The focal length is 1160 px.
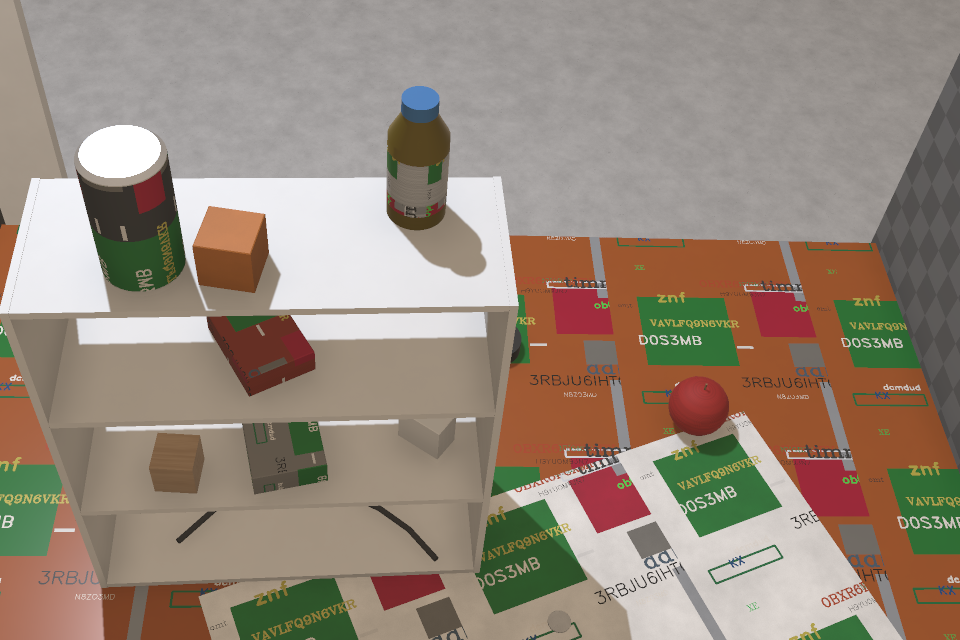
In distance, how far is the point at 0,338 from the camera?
56.69 inches

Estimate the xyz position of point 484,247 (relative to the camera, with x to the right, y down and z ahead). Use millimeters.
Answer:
(4, -61, 977)

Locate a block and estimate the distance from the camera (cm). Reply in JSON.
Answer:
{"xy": [176, 463], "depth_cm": 111.2}

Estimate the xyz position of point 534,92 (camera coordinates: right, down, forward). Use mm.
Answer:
(142, -593, 3017)

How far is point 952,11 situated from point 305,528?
2876mm

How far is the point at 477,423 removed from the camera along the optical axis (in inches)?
47.34

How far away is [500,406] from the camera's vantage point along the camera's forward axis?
1041mm

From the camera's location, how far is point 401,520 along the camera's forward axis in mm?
1299

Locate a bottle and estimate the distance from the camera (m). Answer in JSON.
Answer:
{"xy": [417, 161], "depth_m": 0.926}

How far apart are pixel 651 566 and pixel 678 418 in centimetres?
18.8

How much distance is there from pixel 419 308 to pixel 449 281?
0.038 meters

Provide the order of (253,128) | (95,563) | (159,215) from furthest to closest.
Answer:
(253,128)
(95,563)
(159,215)

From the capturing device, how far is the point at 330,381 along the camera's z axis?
1.057m

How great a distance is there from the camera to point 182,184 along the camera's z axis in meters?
1.001

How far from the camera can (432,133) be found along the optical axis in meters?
0.918

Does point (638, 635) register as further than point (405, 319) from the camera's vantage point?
Yes

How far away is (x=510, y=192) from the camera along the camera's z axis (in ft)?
9.069

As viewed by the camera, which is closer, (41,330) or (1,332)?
(41,330)

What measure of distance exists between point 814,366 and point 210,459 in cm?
78.7
